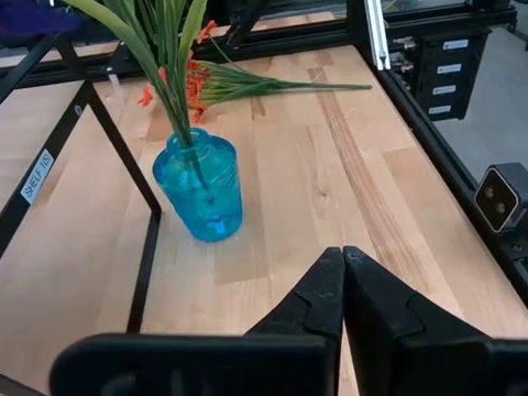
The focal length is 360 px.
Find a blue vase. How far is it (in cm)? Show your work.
Pixel: (200, 187)
Edge pixels: (171, 204), (236, 162)
Apparent size = √((236 − 171)² + (204 − 162)²) = 77 px
Actual size ≈ 6.6 cm
Distance from the camera = focal length × actual size / apparent size = 360 × 6.6 / 77 = 30.9 cm
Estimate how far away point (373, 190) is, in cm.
37.1
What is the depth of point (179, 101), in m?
0.254
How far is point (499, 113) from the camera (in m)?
1.922
